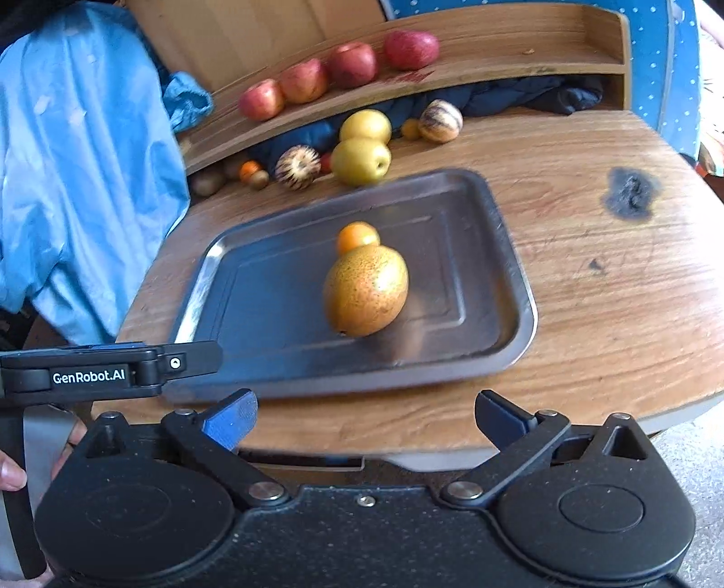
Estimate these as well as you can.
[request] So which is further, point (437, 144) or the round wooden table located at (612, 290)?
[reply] point (437, 144)
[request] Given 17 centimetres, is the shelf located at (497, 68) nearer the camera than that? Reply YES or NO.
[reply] NO.
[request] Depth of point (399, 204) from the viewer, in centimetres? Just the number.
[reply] 29.6
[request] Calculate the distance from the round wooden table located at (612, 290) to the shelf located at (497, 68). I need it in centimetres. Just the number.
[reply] 28.2
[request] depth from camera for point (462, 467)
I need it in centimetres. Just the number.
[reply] 17.5
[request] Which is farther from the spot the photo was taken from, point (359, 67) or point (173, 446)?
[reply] point (359, 67)
